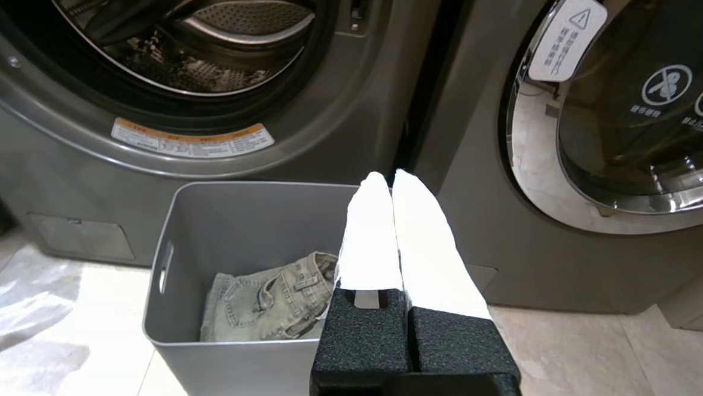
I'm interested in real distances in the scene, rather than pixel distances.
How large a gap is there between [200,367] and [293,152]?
1.059ft

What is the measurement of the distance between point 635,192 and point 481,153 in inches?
11.10

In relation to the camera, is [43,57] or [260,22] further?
[260,22]

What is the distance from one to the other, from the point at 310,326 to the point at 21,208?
54.0 centimetres

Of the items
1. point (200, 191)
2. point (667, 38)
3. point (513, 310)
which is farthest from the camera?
point (513, 310)

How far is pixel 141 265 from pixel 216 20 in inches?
23.51

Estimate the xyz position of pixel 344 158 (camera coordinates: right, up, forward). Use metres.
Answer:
(-0.011, 0.062, 0.611)

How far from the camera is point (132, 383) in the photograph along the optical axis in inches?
25.56

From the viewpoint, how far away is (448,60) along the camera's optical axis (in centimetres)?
51.2

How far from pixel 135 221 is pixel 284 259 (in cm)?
27.0

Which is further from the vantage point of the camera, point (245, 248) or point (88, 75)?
point (245, 248)

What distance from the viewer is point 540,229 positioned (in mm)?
678

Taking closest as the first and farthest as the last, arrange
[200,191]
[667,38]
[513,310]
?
[667,38] → [200,191] → [513,310]

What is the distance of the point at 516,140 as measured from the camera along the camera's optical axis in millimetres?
545

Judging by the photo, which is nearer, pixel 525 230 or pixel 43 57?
pixel 43 57

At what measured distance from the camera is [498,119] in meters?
0.53

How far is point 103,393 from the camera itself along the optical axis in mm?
633

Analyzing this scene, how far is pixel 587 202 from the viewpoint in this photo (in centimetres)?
61.3

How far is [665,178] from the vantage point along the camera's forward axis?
0.61 m

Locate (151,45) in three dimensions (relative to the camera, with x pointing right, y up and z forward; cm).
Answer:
(-45.3, 34.5, 88.4)

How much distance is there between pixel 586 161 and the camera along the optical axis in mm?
575

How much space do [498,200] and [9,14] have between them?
71.6cm

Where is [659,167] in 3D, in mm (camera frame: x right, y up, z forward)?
(487, 49, 595)
